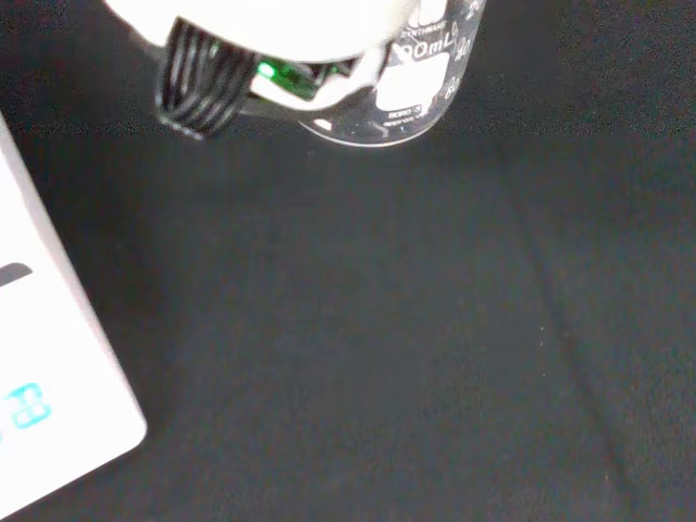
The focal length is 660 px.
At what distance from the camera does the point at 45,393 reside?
23.0cm

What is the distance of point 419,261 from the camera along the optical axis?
11.42 inches

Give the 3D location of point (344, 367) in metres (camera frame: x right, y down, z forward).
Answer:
(-0.003, 0.042, 0.265)

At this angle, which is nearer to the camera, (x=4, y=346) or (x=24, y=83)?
(x=4, y=346)

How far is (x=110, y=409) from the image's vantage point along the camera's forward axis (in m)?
0.24

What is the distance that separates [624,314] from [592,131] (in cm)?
10.0

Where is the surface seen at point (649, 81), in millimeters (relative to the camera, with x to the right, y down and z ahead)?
(155, -94, 349)

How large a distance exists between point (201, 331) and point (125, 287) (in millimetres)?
38

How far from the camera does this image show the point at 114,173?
305mm

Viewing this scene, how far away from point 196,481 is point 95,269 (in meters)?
0.10

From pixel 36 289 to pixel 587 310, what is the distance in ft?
0.71

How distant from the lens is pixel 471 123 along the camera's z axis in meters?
0.33

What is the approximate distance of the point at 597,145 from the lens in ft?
1.07

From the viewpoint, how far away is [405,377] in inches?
10.39

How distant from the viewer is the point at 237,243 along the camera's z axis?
11.44 inches

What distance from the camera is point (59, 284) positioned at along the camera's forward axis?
0.23 metres

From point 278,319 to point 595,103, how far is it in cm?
19.6

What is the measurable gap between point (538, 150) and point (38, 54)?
0.833ft

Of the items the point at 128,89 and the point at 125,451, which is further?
the point at 128,89

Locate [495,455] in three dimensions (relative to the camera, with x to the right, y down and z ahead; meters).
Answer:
(0.054, 0.073, 0.251)
